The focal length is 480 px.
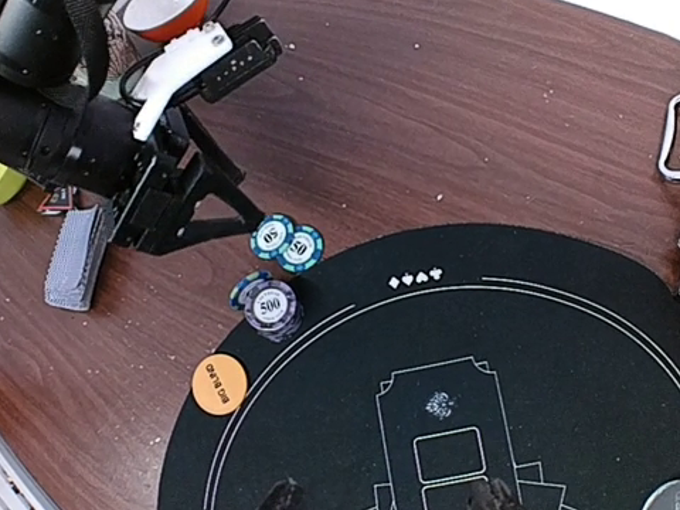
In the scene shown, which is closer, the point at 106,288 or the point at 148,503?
the point at 148,503

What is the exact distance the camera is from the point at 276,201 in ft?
1.376

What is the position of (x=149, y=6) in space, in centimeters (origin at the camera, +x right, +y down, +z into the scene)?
(-24.7, -31.0, 52.3)

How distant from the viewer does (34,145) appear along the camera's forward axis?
214 mm

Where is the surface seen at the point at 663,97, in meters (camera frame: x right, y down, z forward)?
(0.304, -0.150, 0.367)

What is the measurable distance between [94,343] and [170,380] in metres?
0.099

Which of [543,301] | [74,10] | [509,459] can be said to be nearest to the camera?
[74,10]

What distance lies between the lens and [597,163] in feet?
1.184

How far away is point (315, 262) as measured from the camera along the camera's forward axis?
38.7 cm

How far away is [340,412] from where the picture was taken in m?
0.337

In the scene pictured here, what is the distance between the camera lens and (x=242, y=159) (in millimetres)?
448

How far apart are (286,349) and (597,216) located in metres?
0.267

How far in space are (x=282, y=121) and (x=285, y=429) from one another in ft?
0.927

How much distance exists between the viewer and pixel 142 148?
25.4 centimetres

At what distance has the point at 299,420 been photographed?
34.2 cm

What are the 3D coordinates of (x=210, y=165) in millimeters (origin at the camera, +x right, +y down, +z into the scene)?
(-75, -51, 268)

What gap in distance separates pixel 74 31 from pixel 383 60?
0.336 metres

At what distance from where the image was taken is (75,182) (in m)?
0.245

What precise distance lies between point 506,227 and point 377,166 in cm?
12.2

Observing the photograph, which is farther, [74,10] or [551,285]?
[551,285]

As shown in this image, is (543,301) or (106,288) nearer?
(543,301)

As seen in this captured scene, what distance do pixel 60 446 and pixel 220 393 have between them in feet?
0.625

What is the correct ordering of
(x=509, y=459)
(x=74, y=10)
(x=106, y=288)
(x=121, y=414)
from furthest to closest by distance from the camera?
(x=106, y=288) → (x=121, y=414) → (x=509, y=459) → (x=74, y=10)
